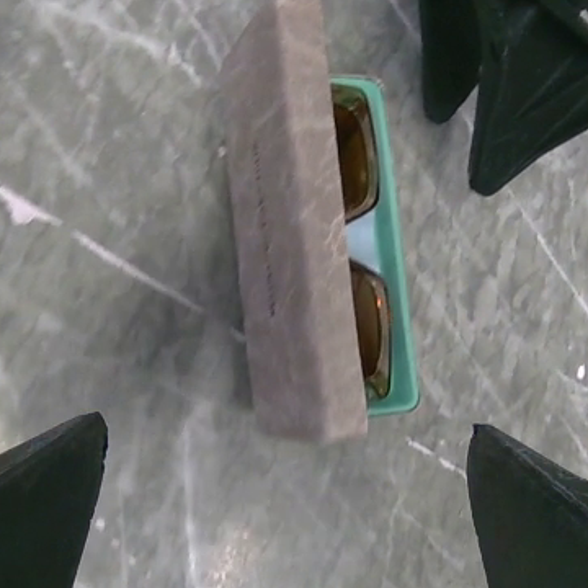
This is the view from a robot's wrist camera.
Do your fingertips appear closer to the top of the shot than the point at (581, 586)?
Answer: Yes.
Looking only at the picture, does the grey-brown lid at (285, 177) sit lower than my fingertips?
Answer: No.
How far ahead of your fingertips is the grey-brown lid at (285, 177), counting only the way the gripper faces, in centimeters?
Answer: 11.2 centimeters in the pointing direction.
